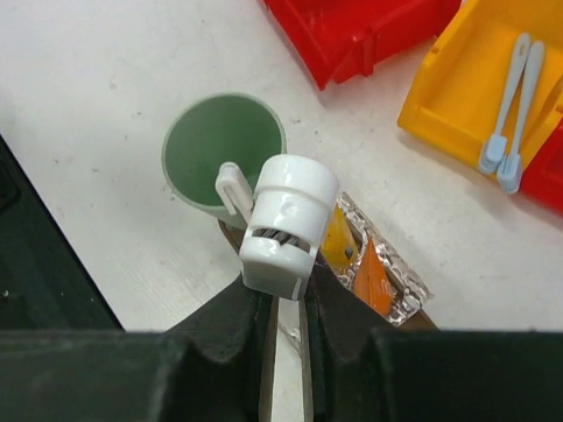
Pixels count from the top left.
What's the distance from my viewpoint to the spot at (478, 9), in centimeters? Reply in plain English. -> The spot at (478, 9) lies at roughly 41.7 centimeters from the camera.
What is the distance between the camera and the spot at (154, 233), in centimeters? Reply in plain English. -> Relative to the camera, the spot at (154, 233) sits at a depth of 47.7 centimeters.
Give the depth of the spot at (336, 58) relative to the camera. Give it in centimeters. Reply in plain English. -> The estimated depth of the spot at (336, 58) from the camera is 43.3 centimeters.
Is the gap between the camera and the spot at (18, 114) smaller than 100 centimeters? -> yes
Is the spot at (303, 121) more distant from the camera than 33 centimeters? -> yes
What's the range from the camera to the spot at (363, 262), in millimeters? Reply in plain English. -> The depth of the spot at (363, 262) is 270 millimeters.
